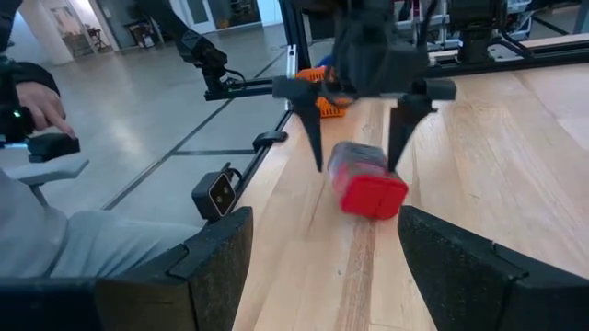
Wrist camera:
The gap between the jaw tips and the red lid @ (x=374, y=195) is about 21 centimetres.
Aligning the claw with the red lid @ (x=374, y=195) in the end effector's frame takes 7 centimetres right and 8 centimetres down.
